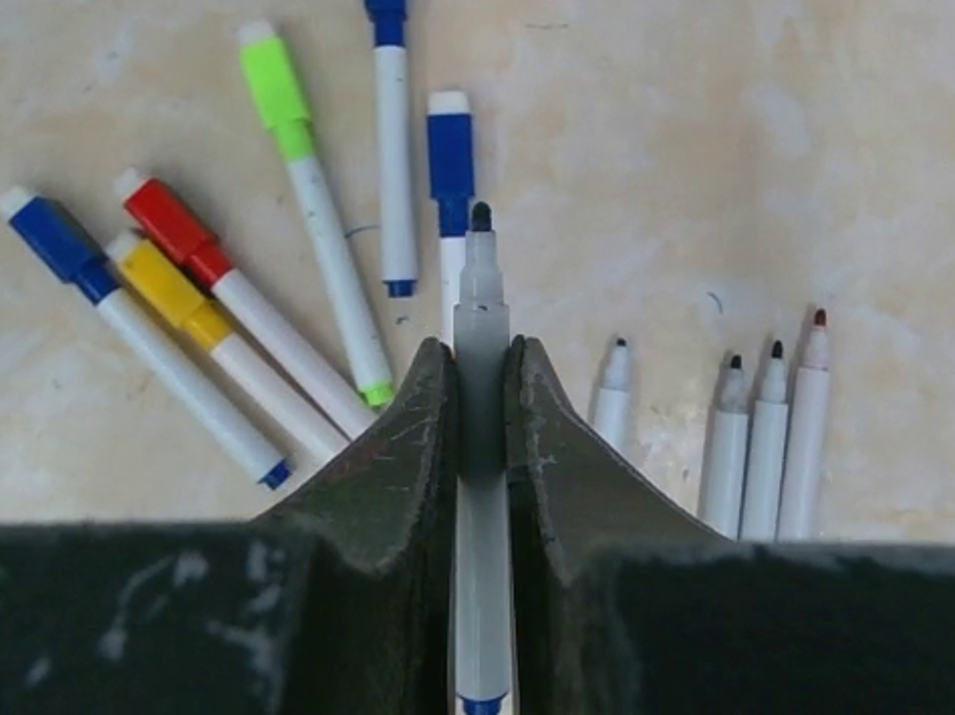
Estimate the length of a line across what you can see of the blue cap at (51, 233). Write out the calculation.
True span ≈ 4.0 cm
Edges: (10, 188), (107, 293)
Span in the image = √((107 − 10)² + (293 − 188)²) = 143 px
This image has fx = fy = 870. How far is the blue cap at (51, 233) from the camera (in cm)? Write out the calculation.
Depth = focal length × true span ÷ span in the image = 870 × 4.0 ÷ 143 = 24.3 cm
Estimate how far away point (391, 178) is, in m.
0.24
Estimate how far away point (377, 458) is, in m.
0.09
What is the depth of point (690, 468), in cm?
24.9
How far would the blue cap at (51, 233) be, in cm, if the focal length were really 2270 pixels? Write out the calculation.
Depth = focal length × true span ÷ span in the image = 2270 × 4.0 ÷ 143 = 63.5 cm
